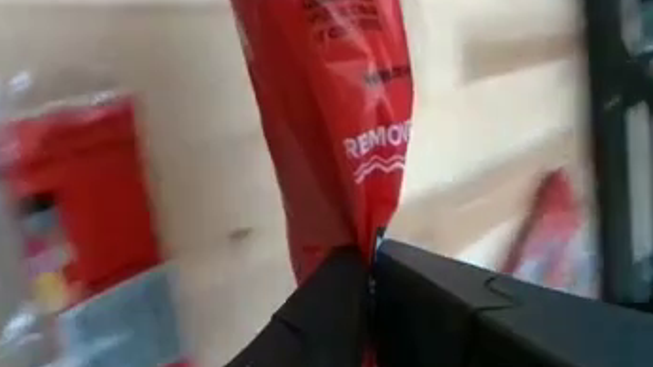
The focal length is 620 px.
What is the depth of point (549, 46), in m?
0.48
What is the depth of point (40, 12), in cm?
16.9
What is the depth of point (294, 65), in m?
0.10
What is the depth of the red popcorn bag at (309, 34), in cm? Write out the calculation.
True span: about 2.9 cm
Edge pixels: (245, 51), (401, 11)
Apparent span = sqrt((401 - 245)^2 + (51 - 11)^2) = 161 px
Distance from the camera = focal length * true span / apparent span = 620 * 2.9 / 161 = 11.2 cm
